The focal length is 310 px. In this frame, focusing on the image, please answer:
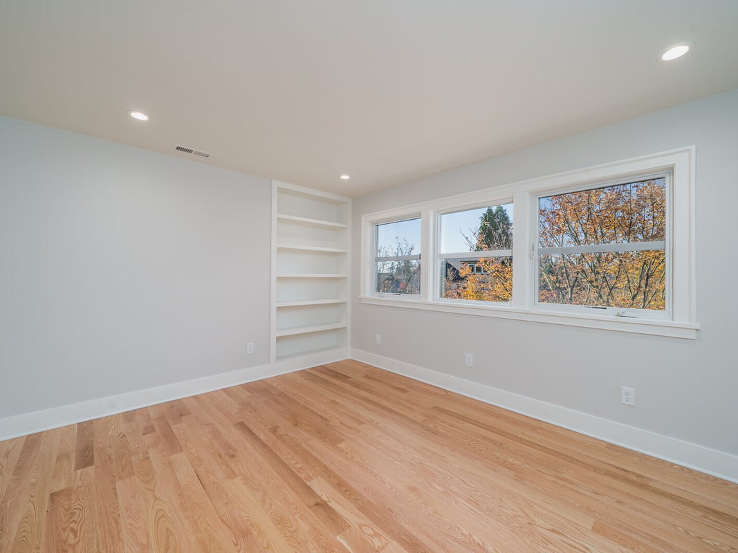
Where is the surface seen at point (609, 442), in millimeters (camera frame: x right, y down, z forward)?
(1799, 1240, 2236)

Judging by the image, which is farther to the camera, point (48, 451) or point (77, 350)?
point (77, 350)

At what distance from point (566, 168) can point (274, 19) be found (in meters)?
2.37

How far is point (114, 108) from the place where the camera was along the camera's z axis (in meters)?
2.26

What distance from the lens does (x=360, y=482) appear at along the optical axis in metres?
1.86

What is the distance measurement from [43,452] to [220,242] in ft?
7.00

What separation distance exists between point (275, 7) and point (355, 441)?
262cm

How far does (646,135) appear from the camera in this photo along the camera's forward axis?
7.03 feet

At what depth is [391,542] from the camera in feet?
4.71

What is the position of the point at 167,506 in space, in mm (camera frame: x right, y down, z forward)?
(-1073, 1233, 1692)

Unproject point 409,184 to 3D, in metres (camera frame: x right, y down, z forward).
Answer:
(0.52, -1.16, 3.87)

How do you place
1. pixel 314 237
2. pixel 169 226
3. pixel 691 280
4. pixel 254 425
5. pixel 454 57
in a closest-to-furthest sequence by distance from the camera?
pixel 454 57 < pixel 691 280 < pixel 254 425 < pixel 169 226 < pixel 314 237

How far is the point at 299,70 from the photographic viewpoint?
1787mm

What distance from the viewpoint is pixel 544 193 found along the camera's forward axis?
2.73 m

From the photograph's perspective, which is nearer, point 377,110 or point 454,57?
point 454,57

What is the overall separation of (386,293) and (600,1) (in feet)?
11.5

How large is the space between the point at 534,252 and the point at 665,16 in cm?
173

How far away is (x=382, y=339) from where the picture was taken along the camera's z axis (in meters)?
4.15

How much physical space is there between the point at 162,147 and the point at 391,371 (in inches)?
135

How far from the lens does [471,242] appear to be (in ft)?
11.0

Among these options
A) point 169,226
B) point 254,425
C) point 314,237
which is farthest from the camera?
point 314,237

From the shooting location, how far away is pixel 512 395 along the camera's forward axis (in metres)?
2.80

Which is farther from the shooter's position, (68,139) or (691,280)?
(68,139)
